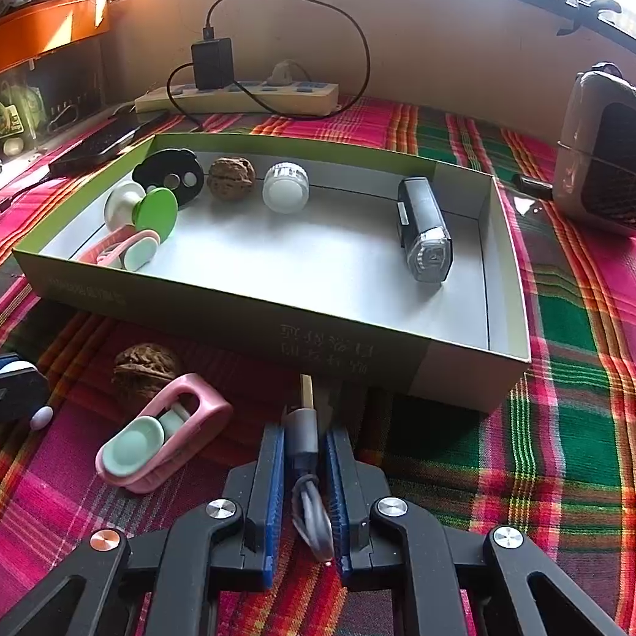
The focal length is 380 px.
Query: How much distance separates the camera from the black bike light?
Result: 0.165 meters
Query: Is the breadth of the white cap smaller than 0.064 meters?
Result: yes
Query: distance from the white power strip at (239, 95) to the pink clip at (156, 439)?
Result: 0.404 meters
